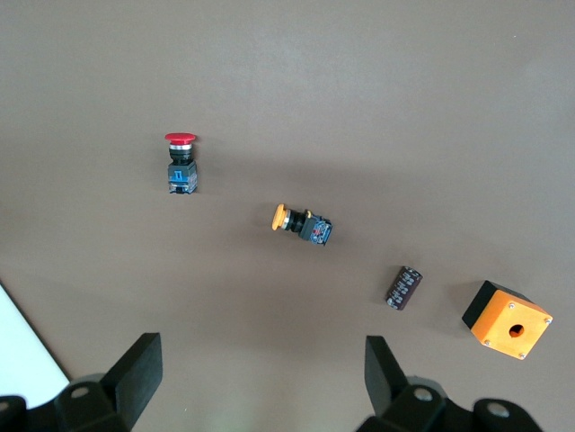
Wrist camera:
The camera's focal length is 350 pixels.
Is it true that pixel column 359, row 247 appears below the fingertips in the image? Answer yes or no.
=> No
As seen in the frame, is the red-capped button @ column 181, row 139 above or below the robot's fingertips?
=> Above
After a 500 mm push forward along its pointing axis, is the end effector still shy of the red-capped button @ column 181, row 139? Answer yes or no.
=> No
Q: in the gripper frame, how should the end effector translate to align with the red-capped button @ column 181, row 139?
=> Left: 127 mm / up: 127 mm
